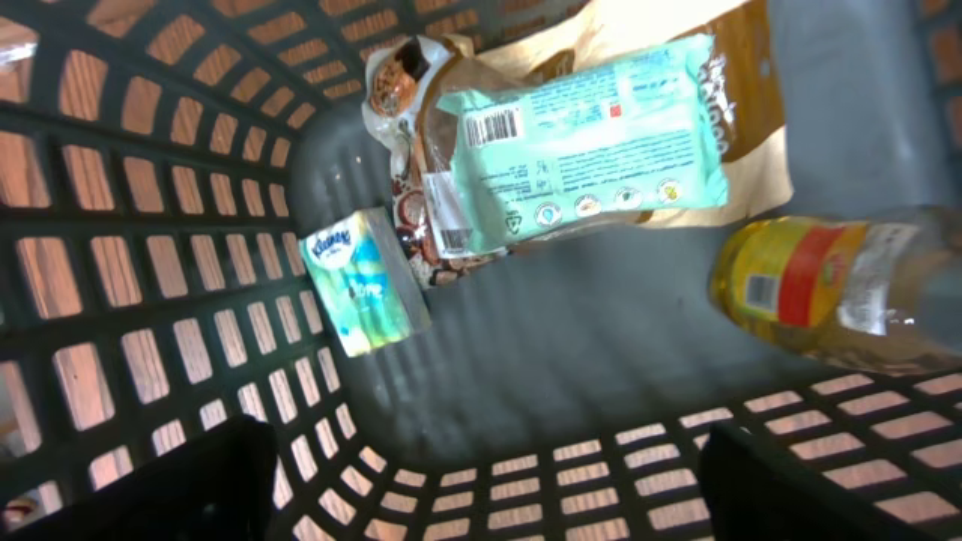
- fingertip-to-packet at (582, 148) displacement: 1.9 inches right, 0.9 inches up, 6.4 inches forward
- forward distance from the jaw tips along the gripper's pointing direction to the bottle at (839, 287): 3.1 inches
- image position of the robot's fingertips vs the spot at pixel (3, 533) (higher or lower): higher
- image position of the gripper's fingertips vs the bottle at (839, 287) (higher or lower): lower
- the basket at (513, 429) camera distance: 11.8 inches
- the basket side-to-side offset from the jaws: 0.8 inches right
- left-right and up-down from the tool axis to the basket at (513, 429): 0.8 inches right, 5.7 inches down
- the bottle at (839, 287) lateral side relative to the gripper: right
